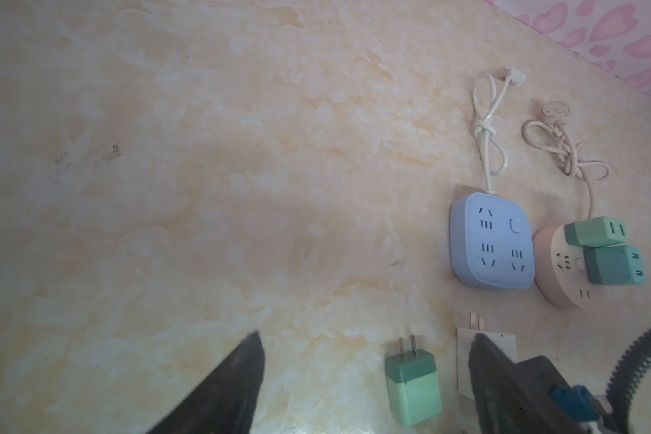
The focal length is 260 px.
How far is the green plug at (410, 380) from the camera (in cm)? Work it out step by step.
Physical span ~ 4.4 cm
Edge pixels: (387, 384), (437, 376)
Apparent span = sqrt((437 - 387)**2 + (384 - 376)**2) = 51 px
Distance = focal length * physical span / apparent span = 260 * 4.4 / 51 = 22.4 cm
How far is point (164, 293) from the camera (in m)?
0.20
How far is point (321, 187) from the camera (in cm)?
27.2
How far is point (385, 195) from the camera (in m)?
0.29
